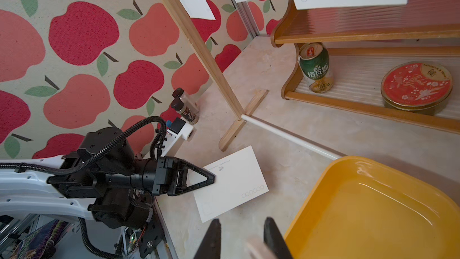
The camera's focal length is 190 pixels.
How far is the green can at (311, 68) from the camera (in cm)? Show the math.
True span: about 5.7 cm
Edges: (302, 70), (328, 65)
Apparent span = sqrt((328 - 302)^2 + (70 - 65)^2) = 26 px
Depth = focal length * true span / apparent span = 190 * 5.7 / 26 = 41.7 cm
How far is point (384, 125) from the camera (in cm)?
37.5
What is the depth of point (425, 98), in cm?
32.7
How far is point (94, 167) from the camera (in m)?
0.312
